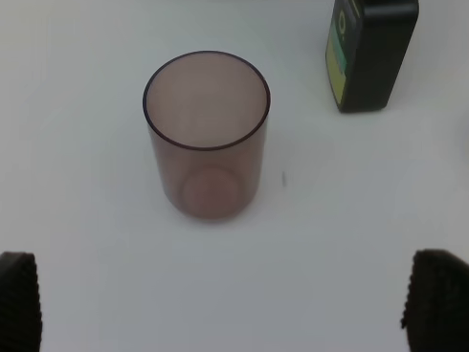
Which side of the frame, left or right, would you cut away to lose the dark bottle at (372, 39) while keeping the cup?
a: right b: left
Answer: a: right
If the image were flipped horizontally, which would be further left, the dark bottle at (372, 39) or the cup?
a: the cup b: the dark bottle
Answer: b: the dark bottle
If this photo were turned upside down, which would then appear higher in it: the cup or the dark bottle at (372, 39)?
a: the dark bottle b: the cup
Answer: b: the cup
